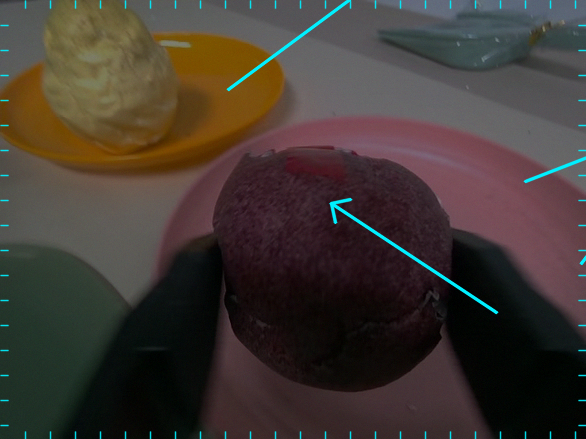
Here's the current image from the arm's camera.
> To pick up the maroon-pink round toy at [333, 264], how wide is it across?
The maroon-pink round toy at [333, 264] has a width of 5.0 cm.
